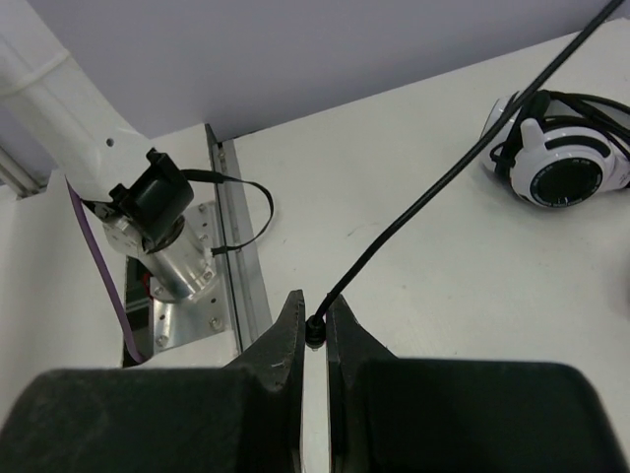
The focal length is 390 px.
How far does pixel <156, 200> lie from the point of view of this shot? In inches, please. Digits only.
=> 13
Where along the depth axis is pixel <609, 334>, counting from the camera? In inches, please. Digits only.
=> 14
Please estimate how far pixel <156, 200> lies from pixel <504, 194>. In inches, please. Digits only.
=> 15
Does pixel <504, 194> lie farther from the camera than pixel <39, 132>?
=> Yes.
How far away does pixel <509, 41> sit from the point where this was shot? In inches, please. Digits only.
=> 27
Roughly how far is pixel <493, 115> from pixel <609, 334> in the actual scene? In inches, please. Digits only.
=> 10
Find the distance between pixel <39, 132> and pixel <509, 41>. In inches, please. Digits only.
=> 28
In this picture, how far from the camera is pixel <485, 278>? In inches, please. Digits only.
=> 16
